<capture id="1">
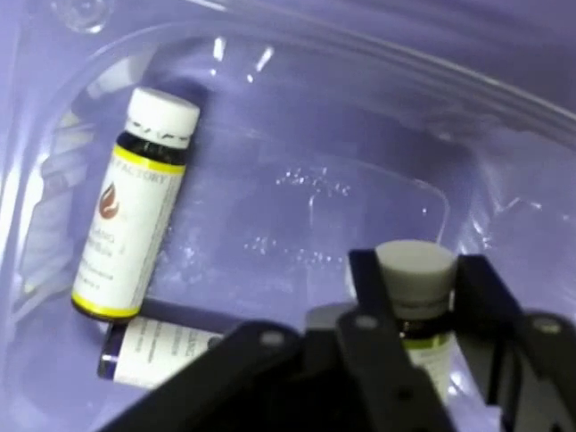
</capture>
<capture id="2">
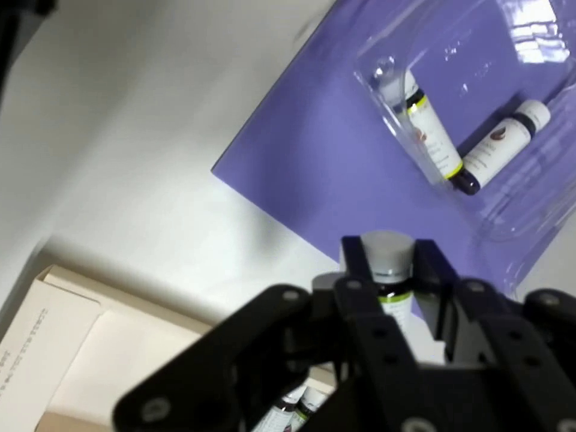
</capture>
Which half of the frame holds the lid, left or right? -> Right
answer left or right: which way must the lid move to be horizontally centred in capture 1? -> Right
